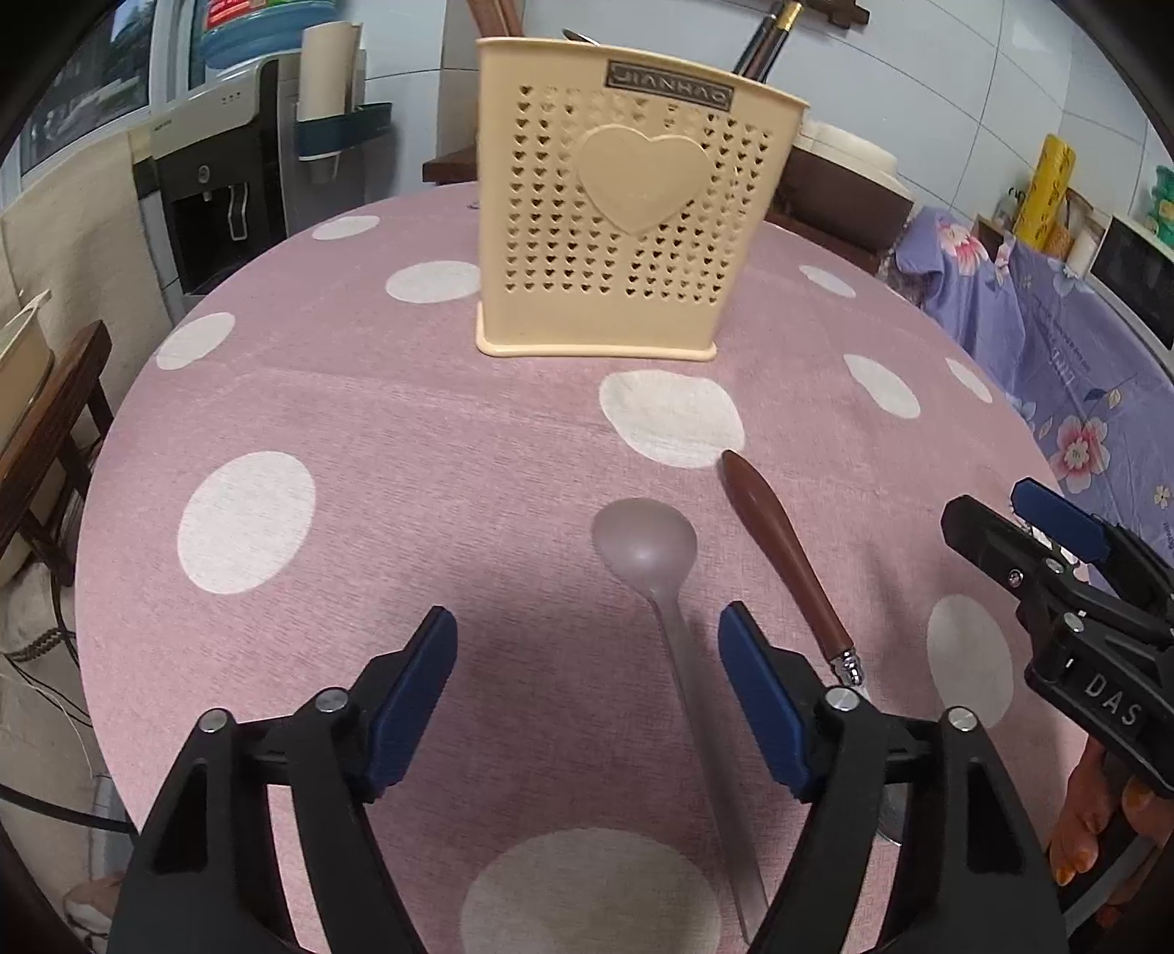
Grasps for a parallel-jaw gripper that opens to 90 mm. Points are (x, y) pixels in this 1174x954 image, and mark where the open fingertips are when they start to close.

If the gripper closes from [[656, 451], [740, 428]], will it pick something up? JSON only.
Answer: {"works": false, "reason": "misses"}

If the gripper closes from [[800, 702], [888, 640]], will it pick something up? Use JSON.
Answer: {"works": false, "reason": "slips"}

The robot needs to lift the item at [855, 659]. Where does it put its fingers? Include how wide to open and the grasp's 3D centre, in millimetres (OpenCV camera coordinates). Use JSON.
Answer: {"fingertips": [[707, 528], [794, 496]], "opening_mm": 48, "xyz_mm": [66, 7, 169]}

